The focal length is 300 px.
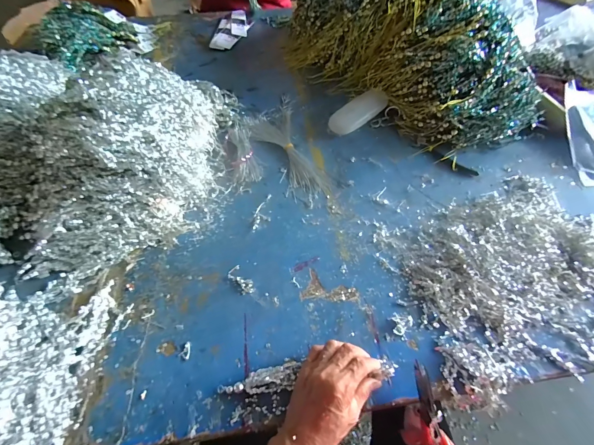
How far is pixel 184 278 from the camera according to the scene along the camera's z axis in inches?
18.20

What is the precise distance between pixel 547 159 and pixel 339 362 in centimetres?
58.4

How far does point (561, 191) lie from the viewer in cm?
53.9

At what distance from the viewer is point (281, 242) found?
494 millimetres

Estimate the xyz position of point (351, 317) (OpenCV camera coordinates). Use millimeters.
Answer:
(78, 136, 422)

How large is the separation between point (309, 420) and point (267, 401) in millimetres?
70

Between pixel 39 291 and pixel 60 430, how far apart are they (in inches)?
8.08

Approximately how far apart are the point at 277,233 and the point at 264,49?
0.654 metres

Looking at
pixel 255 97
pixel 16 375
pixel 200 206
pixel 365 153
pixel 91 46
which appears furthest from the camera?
pixel 91 46

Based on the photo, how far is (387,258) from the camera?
47.3cm

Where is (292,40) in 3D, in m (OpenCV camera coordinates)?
(-0.012, -0.543, 0.886)

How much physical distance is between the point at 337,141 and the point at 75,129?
1.492ft

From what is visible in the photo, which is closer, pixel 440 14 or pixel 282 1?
pixel 440 14

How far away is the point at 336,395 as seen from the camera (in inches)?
12.33

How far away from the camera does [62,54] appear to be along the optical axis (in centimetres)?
78.6

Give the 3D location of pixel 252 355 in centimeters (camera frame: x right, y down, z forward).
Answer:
(-6.0, 17.7, 39.4)

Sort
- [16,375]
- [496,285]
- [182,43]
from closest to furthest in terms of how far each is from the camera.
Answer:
[16,375]
[496,285]
[182,43]

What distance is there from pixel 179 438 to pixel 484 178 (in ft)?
2.108

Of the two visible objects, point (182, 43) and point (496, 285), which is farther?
point (182, 43)

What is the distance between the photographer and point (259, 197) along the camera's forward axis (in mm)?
551

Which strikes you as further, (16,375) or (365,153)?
(365,153)

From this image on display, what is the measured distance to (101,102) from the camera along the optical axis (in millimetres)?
421

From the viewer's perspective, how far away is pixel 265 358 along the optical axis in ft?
1.288
